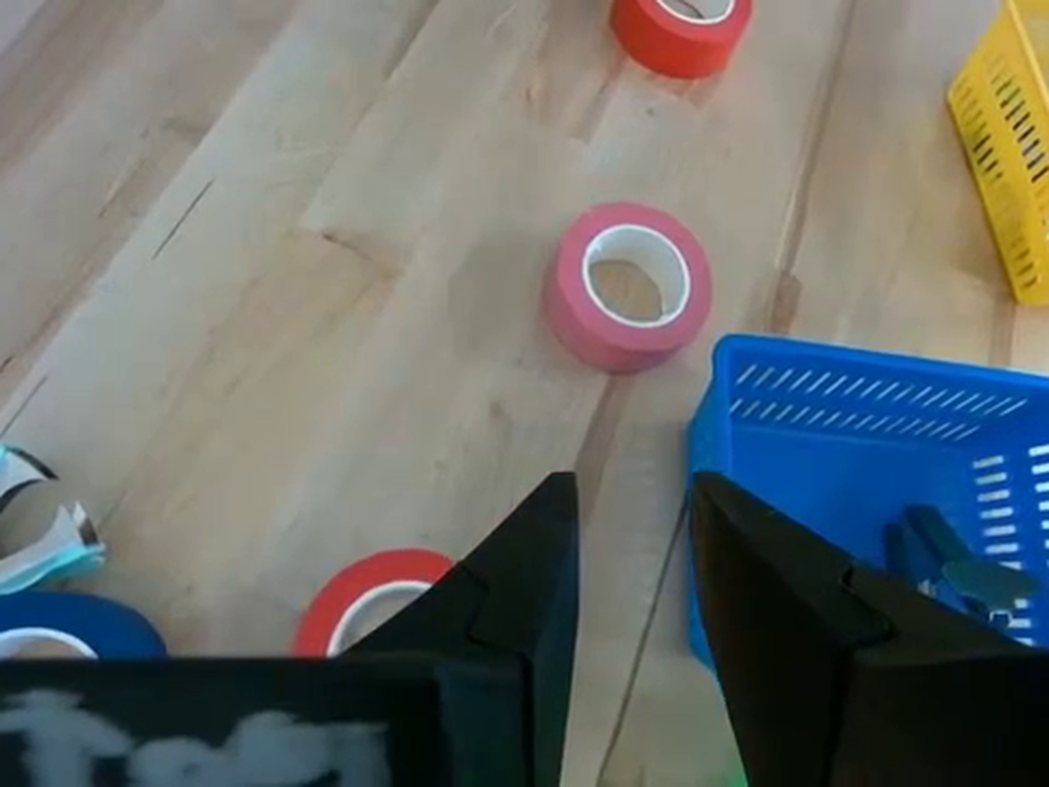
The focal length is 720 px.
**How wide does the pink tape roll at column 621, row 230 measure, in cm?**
Approximately 6.0 cm.

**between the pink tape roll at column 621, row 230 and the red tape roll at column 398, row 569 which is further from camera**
The pink tape roll.

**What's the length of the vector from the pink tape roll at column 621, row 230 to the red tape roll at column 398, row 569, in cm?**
Approximately 14.8 cm.

